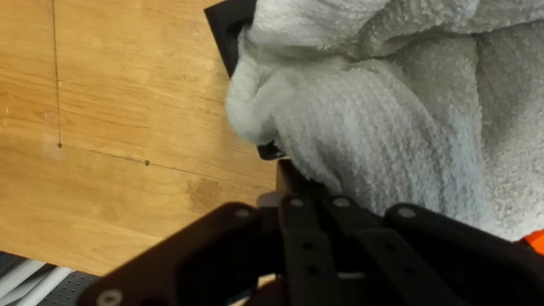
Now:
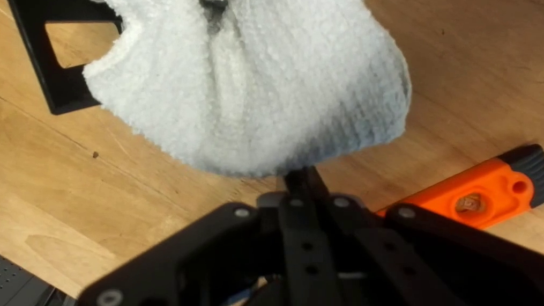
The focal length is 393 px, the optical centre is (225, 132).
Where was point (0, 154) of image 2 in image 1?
hidden
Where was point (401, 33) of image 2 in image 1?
out of view
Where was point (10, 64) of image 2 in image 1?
[189, 139]
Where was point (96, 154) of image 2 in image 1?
hidden
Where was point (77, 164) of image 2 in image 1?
hidden
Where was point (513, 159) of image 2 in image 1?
out of view
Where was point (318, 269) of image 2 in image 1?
on the gripper
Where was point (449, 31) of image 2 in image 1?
out of view
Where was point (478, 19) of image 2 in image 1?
out of view
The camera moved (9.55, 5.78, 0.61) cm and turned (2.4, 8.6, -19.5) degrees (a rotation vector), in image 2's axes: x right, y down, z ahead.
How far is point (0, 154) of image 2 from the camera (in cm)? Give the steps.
Same point in image 1: hidden, so can't triangulate
Estimated depth ≈ 35.5 cm
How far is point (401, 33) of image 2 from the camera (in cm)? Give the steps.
Same point in image 1: out of view, so can't triangulate
Estimated depth ≈ 28.0 cm
